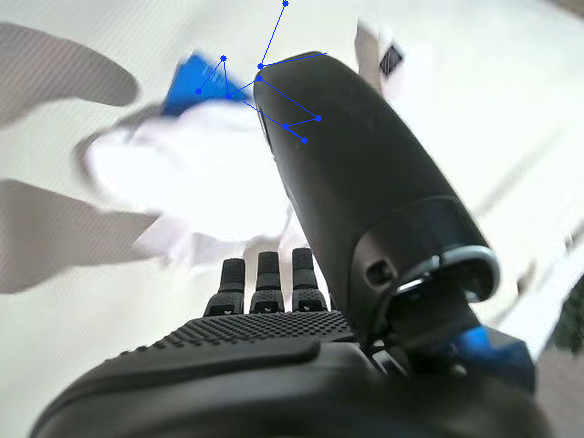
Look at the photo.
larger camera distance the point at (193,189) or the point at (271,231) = point at (271,231)
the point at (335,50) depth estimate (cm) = 28
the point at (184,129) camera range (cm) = 23
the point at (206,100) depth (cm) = 24
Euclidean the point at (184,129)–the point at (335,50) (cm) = 17
